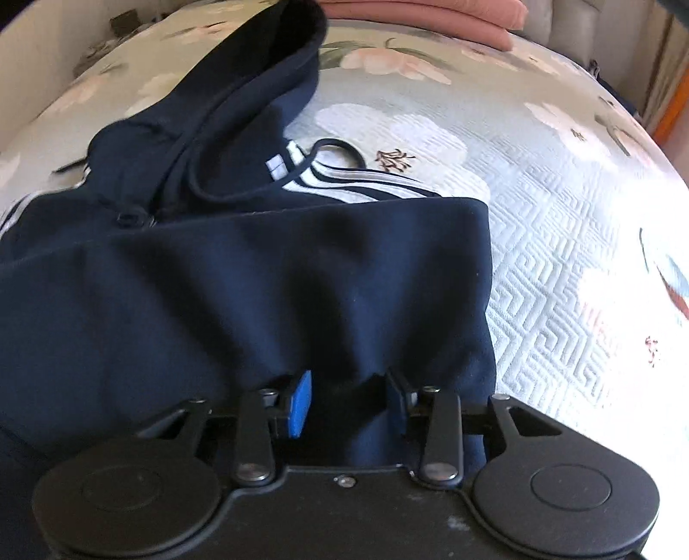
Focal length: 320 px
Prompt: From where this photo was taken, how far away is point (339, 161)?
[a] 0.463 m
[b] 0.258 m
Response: b

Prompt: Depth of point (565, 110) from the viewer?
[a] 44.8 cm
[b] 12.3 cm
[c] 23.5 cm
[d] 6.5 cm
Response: a

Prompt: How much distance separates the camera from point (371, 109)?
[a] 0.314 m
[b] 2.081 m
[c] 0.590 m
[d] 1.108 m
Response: a

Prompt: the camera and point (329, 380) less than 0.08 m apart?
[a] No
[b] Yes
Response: a

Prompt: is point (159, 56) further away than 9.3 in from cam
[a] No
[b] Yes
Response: b

